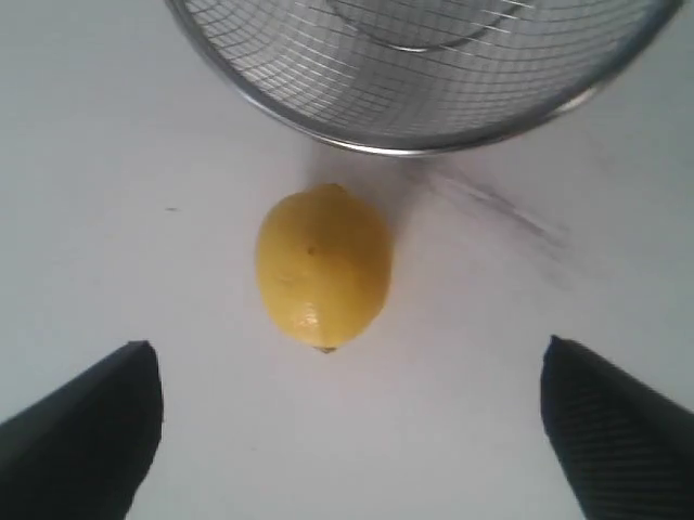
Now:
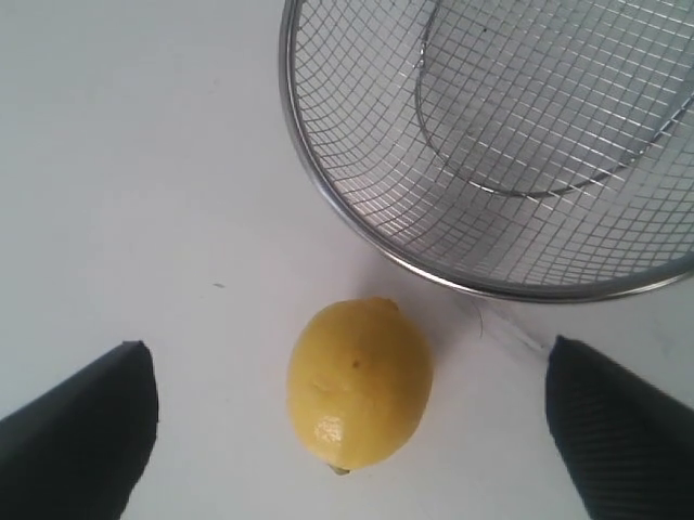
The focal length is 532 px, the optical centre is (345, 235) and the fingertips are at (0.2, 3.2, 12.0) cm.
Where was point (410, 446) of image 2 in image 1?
[388, 315]
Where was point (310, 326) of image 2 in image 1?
[263, 226]
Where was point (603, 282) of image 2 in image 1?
[529, 112]
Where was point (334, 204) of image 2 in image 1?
[248, 96]
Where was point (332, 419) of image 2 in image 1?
[304, 305]
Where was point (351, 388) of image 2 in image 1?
[312, 273]
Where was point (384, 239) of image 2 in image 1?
[306, 122]
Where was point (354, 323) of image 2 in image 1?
[299, 214]
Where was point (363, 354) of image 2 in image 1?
[314, 240]
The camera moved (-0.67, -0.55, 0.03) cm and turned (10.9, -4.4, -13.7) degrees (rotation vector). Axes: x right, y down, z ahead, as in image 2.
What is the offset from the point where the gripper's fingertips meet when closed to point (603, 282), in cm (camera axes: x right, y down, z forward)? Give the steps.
Match in image 1: (529, 112)
Lens distortion: small, but the parallax is too slight for a reliable depth
Depth by eye ≈ 17.2 cm
Right of the camera = (x - centre x) × depth / focal length = (603 - 345) × 17.2 / 532 = 8.3 cm
Down from the camera = (y - centre y) × depth / focal length = (282 - 235) × 17.2 / 532 = 1.5 cm
Offset = (right, down, depth) - fingertips = (8.3, 1.5, 17.2) - (0.2, 3.2, 12.0) = (8.1, -1.7, 5.2) cm
Between the fingers? no
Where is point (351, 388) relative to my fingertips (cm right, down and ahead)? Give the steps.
Match in image 1: (312, 273)
Lens distortion: small
Corrected for the turn = (312, 273) rotated by (-10.9, 4.4, 13.7) degrees = (332, 372)
Shift in x = 332 - 351 = -19 px
Pixels from centre = 332 - 345 = -13 px
Depth = (focal length × move right - pixels from centre × move ahead) / shift = (532 × (-0.67) - (-13) × 0.03) / (-19) = (-356.44 - (-0.39)) / (-19) = -356.05 / (-19) = 18.7 cm
Right of the camera = (x - centre x) × depth / focal length = (351 - 345) × 18.7 / 532 = 0.2 cm
Down from the camera = (y - centre y) × depth / focal length = (388 - 235) × 18.7 / 532 = 5.4 cm
Offset = (right, down, depth) - fingertips = (0.2, 5.4, 18.7) - (0.2, 3.2, 12.0) = (0.0, 2.2, 6.7) cm
Between the fingers? no
